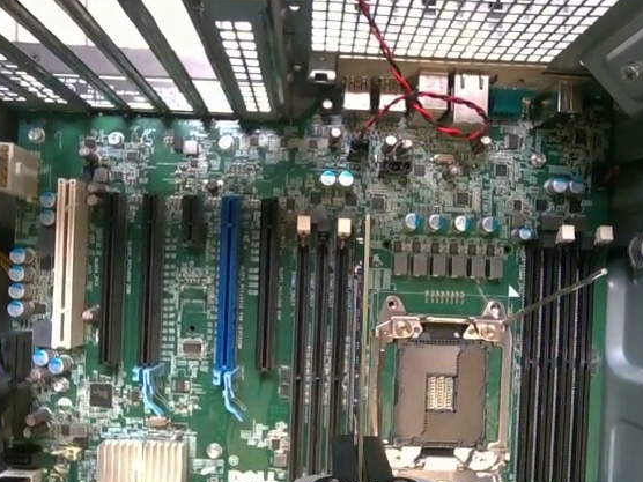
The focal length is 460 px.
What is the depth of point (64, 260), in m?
0.228
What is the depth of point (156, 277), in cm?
24.1
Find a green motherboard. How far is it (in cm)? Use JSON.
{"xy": [276, 171], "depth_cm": 24.6}
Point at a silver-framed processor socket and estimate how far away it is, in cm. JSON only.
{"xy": [436, 391], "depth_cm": 24.8}
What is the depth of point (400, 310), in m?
0.247
